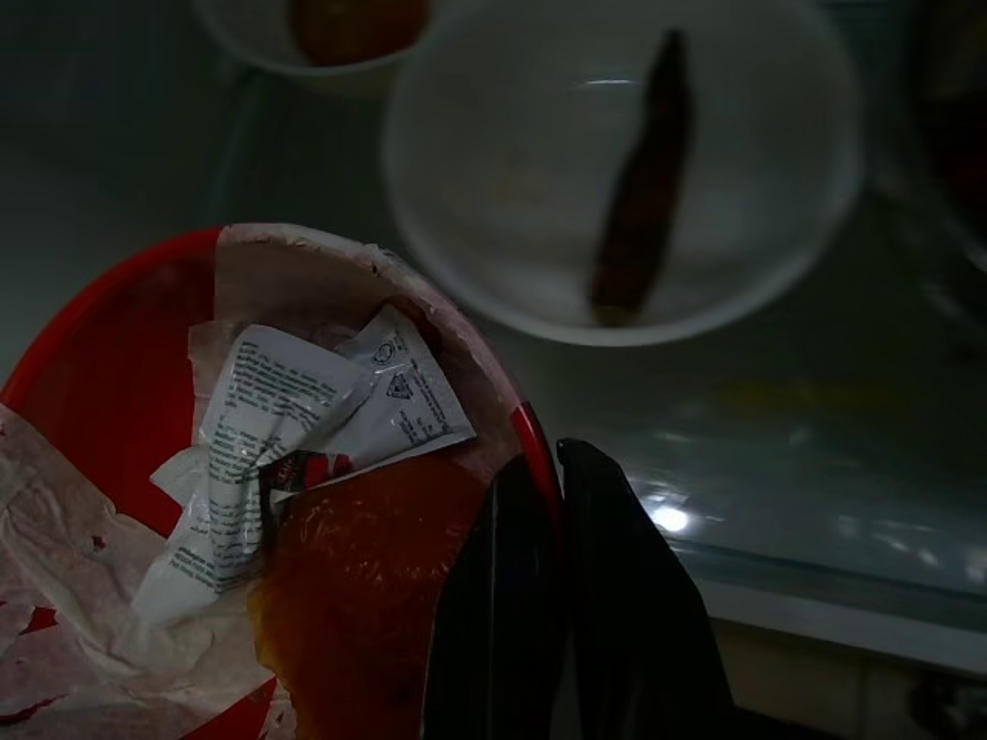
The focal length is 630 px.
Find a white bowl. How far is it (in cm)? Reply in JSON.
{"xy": [515, 116], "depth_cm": 25.3}
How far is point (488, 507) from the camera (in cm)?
8.4
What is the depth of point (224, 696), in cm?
12.9
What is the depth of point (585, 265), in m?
0.236
